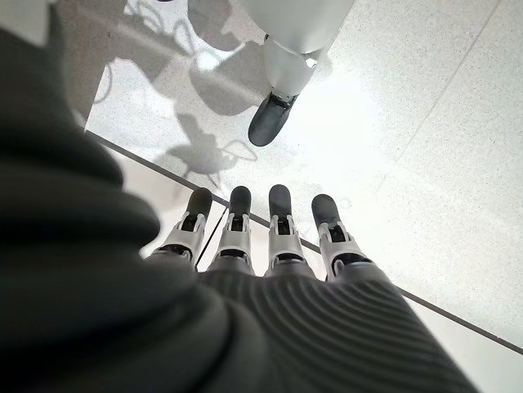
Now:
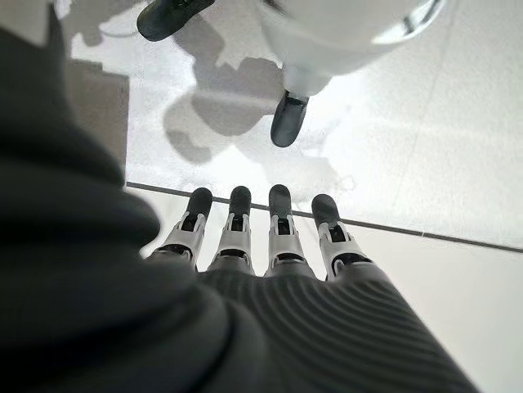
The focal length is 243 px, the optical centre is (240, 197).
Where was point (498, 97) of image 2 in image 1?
[475, 162]
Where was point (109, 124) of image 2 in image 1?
[85, 65]
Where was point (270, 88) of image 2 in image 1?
[258, 81]
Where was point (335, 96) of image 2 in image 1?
[321, 111]
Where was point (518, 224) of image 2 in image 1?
[459, 291]
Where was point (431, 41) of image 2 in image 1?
[427, 87]
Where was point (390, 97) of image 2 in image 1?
[372, 129]
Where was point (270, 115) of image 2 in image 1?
[253, 109]
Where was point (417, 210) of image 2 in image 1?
[367, 247]
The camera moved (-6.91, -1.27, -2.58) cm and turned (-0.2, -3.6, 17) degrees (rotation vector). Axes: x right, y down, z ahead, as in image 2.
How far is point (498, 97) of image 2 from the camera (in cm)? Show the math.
Match in image 1: (475, 162)
Lens distortion: too large to triangulate
Estimated depth ≈ 54.3 cm
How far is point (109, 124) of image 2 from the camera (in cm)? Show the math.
Match in image 1: (85, 65)
Lens distortion: small
Corrected for the turn = (85, 65) rotated by (0.2, 3.6, -17) degrees = (75, 116)
Shift in x = 75 - 109 = -34 px
Pixels from centre = 75 - 240 = -165 px
Depth = (focal length · move right - pixels from centre · move ahead) / shift = (243 · (-6.91) - (-165) · (-2.58)) / (-34) = (-1679.13 - 425.7) / (-34) = -2104.83 / (-34) = 61.9 cm
